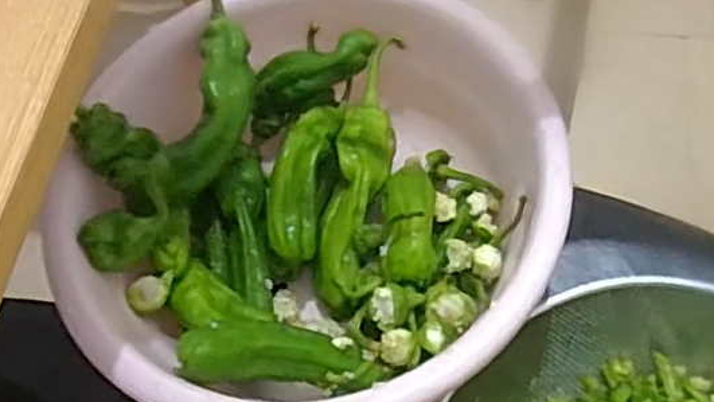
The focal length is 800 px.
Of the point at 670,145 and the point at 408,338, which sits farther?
the point at 670,145

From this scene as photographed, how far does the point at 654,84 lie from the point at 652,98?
25 millimetres

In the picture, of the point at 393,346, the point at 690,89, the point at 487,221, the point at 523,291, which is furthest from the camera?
the point at 690,89

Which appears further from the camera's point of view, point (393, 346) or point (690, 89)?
point (690, 89)

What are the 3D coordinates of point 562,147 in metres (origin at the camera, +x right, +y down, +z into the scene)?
(0.133, -0.035, 0.510)

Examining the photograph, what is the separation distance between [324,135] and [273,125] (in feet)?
0.230

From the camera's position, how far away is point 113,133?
0.556 m

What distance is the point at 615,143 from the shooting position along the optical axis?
1232mm

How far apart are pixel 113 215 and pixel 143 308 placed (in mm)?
67

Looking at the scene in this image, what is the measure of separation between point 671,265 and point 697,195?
57.5 centimetres

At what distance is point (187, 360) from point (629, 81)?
0.964m

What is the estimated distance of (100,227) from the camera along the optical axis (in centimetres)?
55.4

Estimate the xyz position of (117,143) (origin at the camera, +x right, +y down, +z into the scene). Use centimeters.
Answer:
(-16.2, -4.0, 55.8)

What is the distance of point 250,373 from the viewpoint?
514 mm

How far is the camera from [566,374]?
57.3cm

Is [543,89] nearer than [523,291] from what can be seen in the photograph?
No

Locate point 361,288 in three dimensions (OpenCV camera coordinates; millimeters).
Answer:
(3, 63, 585)

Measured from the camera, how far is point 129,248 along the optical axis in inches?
22.10

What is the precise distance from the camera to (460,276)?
0.575 m

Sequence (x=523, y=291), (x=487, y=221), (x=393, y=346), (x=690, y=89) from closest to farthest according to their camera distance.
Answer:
(x=523, y=291)
(x=393, y=346)
(x=487, y=221)
(x=690, y=89)

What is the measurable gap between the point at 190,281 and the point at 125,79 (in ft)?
0.517

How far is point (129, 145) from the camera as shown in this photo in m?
0.562

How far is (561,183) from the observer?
1.645 ft
